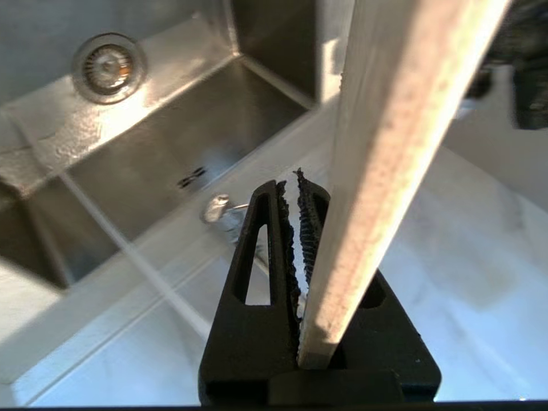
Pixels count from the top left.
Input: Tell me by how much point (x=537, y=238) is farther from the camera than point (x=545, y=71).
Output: 344 millimetres
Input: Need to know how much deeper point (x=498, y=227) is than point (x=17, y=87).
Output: 280 millimetres
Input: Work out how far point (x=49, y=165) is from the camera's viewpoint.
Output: 588 millimetres
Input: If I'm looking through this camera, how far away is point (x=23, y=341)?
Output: 527 millimetres
